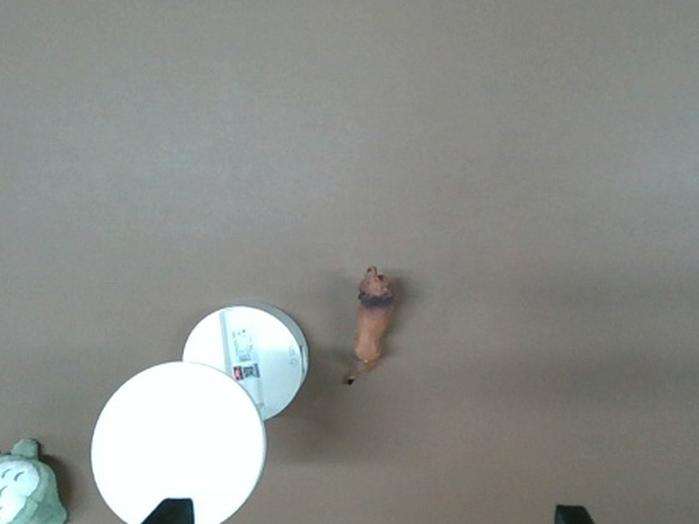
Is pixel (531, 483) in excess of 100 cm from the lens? No.
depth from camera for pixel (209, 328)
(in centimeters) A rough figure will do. About 61 cm.
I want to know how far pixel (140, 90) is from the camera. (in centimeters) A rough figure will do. About 63 cm.
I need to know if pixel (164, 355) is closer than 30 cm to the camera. No.
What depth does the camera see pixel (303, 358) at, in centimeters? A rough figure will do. About 61 cm.
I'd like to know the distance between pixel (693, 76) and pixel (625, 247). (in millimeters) About 177 mm.
